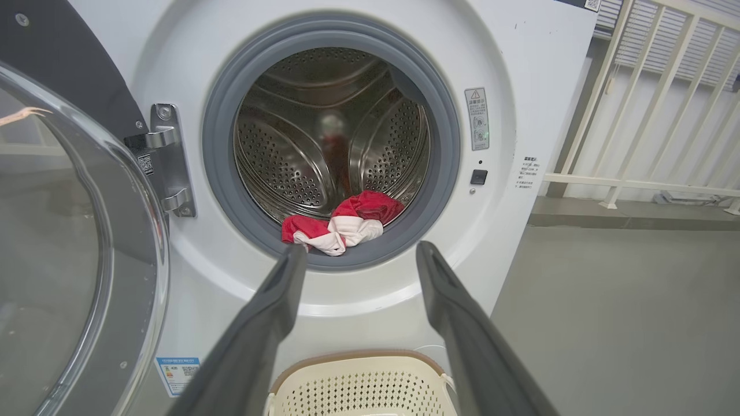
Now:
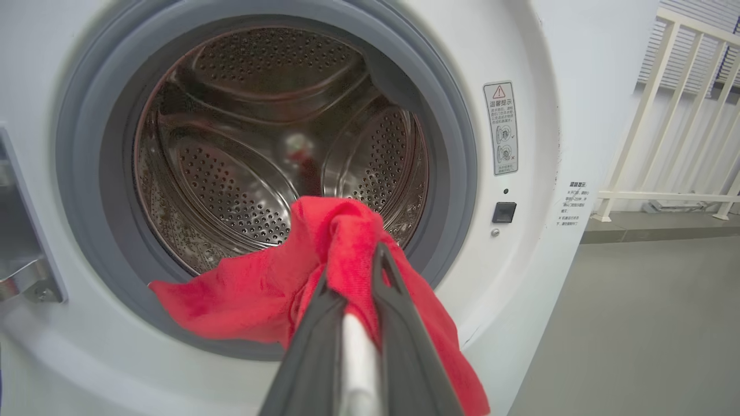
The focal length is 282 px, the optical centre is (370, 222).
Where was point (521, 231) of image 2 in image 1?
[491, 192]
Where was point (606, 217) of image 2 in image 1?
[612, 204]
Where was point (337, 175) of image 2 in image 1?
[361, 151]
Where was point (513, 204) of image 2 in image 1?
[485, 171]
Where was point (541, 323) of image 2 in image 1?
[507, 261]
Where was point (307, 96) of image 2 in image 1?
[341, 85]
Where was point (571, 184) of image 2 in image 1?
[525, 158]
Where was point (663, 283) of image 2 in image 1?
[656, 266]
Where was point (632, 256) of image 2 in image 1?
[632, 241]
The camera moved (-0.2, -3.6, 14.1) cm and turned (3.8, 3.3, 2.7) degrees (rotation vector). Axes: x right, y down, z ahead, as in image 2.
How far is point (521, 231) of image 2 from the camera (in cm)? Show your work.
Match in image 1: (491, 192)
Lens distortion: small
With the camera's turn undone = (491, 192) rotated by (-3.8, -3.3, -2.7) degrees = (471, 206)
Shift in x = 471 - 521 = -50 px
Pixels from centre = 471 - 370 = 101 px
Depth = (focal length × move right - pixels from centre × move ahead) / shift = (282 × (-0.2) - 101 × 14.1) / (-50) = (-56.4 - 1424.1) / (-50) = -1480.5 / (-50) = 29.6 cm
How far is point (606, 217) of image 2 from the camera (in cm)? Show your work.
Match in image 1: (612, 204)
Lens distortion: too large to triangulate
Estimated depth ≈ 150.4 cm
